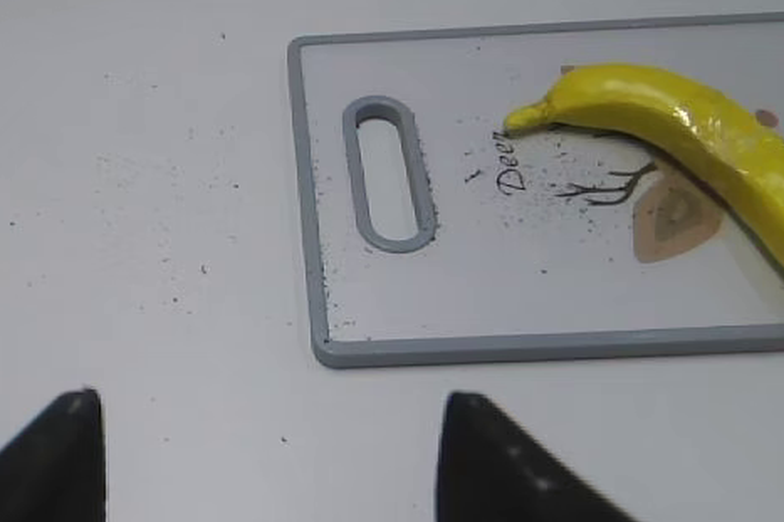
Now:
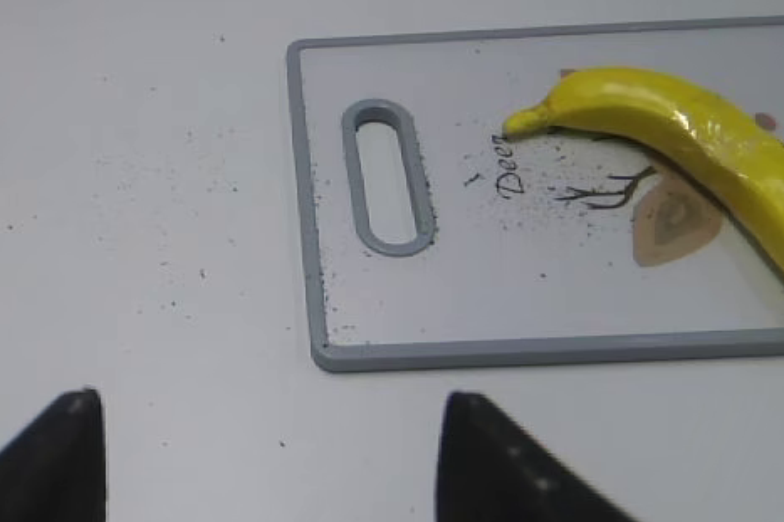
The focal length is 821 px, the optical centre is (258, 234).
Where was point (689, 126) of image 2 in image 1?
[689, 123]
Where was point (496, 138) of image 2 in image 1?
[497, 134]
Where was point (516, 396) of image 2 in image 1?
[517, 395]
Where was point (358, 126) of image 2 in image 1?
[359, 123]
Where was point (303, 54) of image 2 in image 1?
[303, 51]
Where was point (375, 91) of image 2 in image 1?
[376, 88]
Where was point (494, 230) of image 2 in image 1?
[495, 227]
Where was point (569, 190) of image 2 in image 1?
[570, 186]
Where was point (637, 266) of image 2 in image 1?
[637, 262]
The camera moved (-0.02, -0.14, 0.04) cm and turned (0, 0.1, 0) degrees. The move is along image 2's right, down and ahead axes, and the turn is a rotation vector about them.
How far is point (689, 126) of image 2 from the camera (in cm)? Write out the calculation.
Same point in image 1: (689, 123)
Lens distortion: small
Corrected for the turn = (689, 123) rotated by (0, -0.1, 0) degrees = (687, 123)
Shift in y = 123 - 126 = -3 px, too small to triangulate
Estimated depth ≈ 41.0 cm
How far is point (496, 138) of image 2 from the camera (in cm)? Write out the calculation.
Same point in image 1: (497, 134)
Lens distortion: small
Corrected for the turn = (497, 134) rotated by (0, -0.1, 0) degrees = (495, 134)
Shift in y = 134 - 138 = -4 px, too small to triangulate
Estimated depth ≈ 44.9 cm
